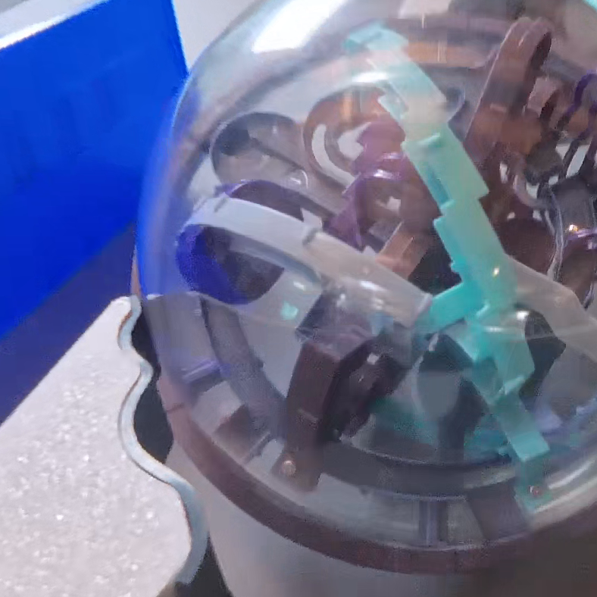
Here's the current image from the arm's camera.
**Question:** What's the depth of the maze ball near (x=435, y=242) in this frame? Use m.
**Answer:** 0.119 meters

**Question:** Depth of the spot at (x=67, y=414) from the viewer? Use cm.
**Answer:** 10.1 centimeters

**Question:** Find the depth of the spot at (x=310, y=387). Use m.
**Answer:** 0.118 meters

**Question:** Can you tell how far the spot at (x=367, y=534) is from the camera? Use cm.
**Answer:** 12.0 centimeters

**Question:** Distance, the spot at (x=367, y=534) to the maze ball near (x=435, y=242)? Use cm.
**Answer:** 6.0 centimeters

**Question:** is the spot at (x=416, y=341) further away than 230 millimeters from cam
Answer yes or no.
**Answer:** no

